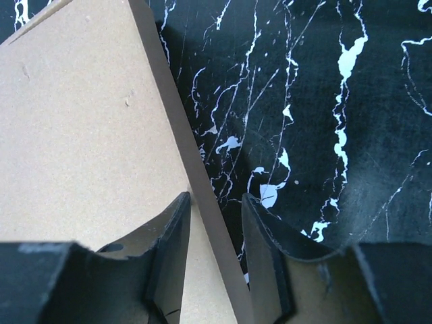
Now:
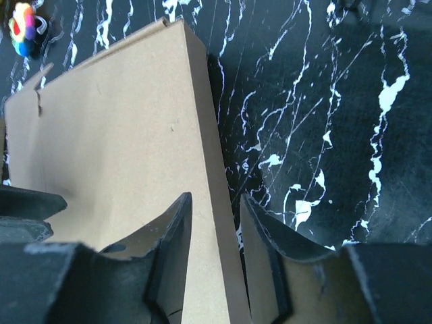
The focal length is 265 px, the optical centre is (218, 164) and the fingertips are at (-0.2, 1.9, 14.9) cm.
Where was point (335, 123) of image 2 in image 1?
[294, 95]
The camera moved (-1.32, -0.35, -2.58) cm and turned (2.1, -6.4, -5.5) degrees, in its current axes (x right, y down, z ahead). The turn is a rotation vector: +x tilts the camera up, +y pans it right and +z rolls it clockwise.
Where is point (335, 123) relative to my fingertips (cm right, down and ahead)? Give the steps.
In image 1: (294, 95)
Lens distortion: small
Without the rotation = (294, 95) rotated by (-2.1, 6.4, 5.5) degrees = (333, 112)
Disparity in y = 112 - 123 = -11 px
Pixels from centre = 112 - 164 = -52 px
Depth = (focal length · move down - pixels from centre · move ahead) / disparity = (265 · (-0.35) - (-52) · (-2.58)) / (-11) = (-92.75 - 134.16) / (-11) = -226.91 / (-11) = 20.6 cm
Right of the camera = (x - centre x) · depth / focal length = (335 - 218) · 20.6 / 265 = 9.1 cm
Down from the camera = (y - centre y) · depth / focal length = (123 - 164) · 20.6 / 265 = -3.2 cm
Offset = (right, down, depth) - fingertips = (9.1, -3.2, 20.6) - (-0.2, 1.9, 14.9) = (9.3, -5.1, 5.7) cm
Would the fingertips close on that exact spot? no
